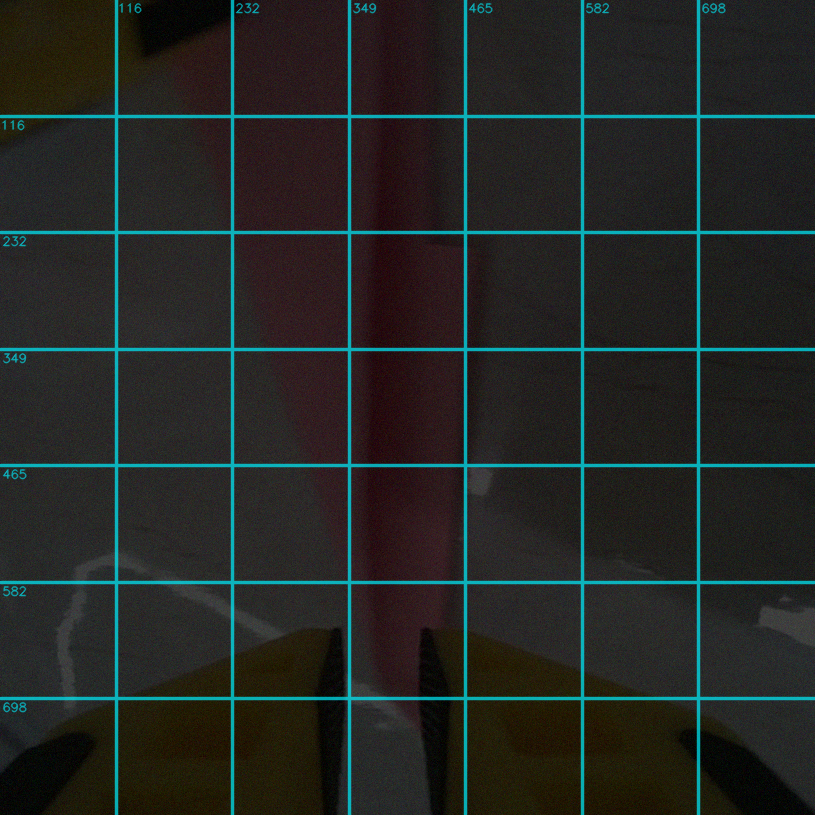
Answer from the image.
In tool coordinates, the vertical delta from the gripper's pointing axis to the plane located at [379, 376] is 2.3 centimeters up.
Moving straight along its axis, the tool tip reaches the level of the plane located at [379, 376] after 4.7 centimeters.
